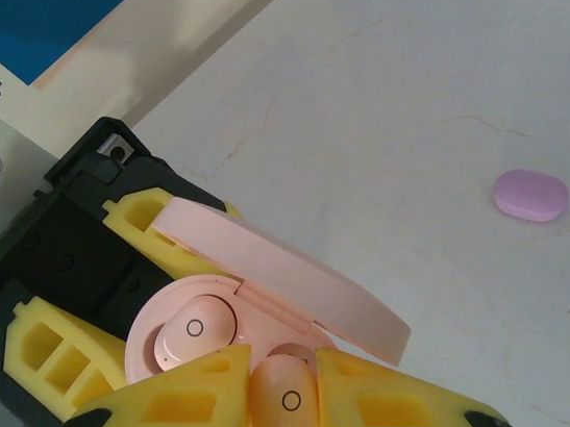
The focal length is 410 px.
Prompt: Guess how far the peach case at pixel (283, 293) is from the lens. Tell me briefly.
Response: 79 mm or so.

Prompt: Length of the lid at pixel (276, 271)? Tell me briefly.
Response: Around 57 mm, longest side.

Prompt: In this picture, how far from the camera is the lid at pixel (276, 271)? Tell me briefly.
Response: Maybe 80 mm.

Prompt: What's the grasp width for the lid at pixel (276, 271)? Answer in a sentence.
Response: My estimate is 11 mm.

